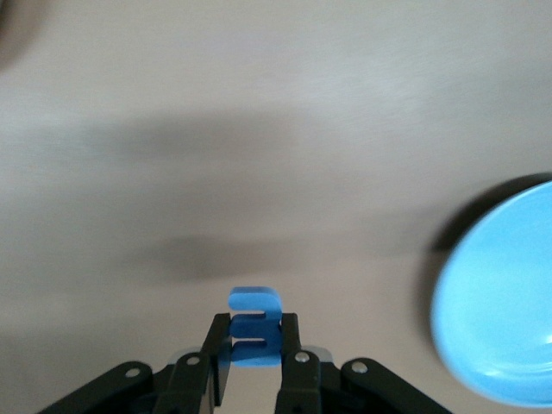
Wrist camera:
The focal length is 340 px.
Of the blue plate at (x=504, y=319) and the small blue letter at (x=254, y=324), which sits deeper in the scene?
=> the blue plate
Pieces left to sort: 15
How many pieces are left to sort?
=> There are 15 pieces left to sort.
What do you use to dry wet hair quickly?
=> A hair dryer
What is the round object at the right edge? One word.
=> Plate
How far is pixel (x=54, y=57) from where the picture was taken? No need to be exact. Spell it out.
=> twenty-three centimetres
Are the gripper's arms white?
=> No, they're black.
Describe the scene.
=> A black gripper at the bottom has a small blue letter-like piece between its fingers. A round blue dish is partly in view on the right. The surface below is a smooth, dull grey with soft shadows and reflections.
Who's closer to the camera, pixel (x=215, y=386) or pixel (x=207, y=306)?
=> pixel (x=215, y=386)
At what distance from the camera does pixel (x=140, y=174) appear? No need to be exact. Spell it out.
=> twenty-five centimetres
